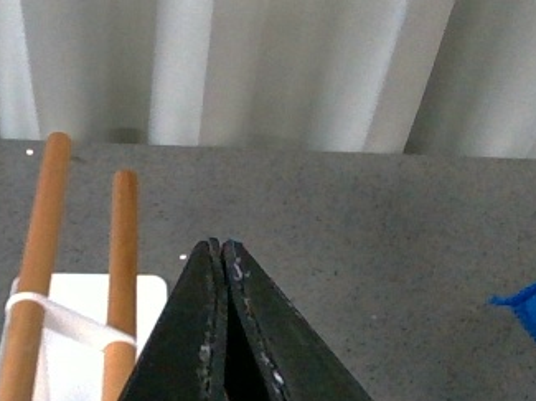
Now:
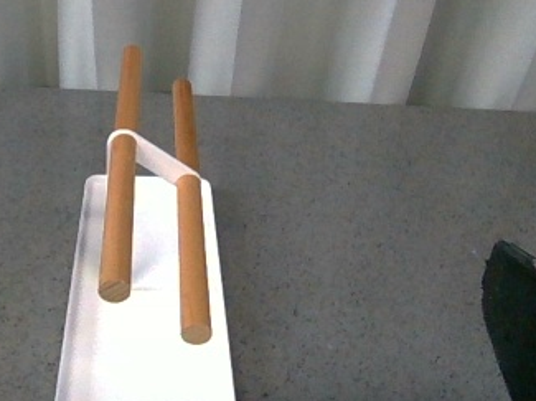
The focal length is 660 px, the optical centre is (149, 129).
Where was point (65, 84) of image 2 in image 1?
[3, 134]
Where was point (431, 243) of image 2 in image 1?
[437, 363]
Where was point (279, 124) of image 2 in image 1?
[255, 185]
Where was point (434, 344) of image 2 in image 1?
out of view
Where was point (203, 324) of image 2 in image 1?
out of view
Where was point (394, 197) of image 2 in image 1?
[392, 291]
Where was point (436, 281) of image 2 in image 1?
out of view
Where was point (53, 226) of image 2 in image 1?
out of view
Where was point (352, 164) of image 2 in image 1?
[340, 242]
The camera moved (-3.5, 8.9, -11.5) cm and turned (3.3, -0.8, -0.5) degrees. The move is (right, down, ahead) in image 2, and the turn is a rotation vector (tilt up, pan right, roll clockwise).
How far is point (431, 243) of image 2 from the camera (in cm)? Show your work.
Match in image 1: (437, 363)
Lens distortion: small
With the camera's turn undone = (437, 363) rotated by (-3.3, 0.8, 0.5) degrees = (452, 411)
Shift in y = 411 - 243 = 168 px
Pixels from centre = 411 - 129 = 282 px
Depth = (focal length * move down - pixels from centre * move ahead) / shift = (660 * 8.9 - 282 * (-11.5)) / 168 = (5874 - (-3243)) / 168 = 9117 / 168 = 54.3 cm
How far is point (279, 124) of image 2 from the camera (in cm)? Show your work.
Match in image 1: (255, 185)
Lens distortion: small
With the camera's turn undone = (255, 185) rotated by (-3.3, 0.8, 0.5) degrees = (265, 225)
Shift in y = 225 - 124 = 101 px
Pixels from centre = 225 - 129 = 96 px
Depth = (focal length * move down - pixels from centre * move ahead) / shift = (660 * 8.9 - 96 * (-11.5)) / 101 = (5874 - (-1104)) / 101 = 6978 / 101 = 69.1 cm
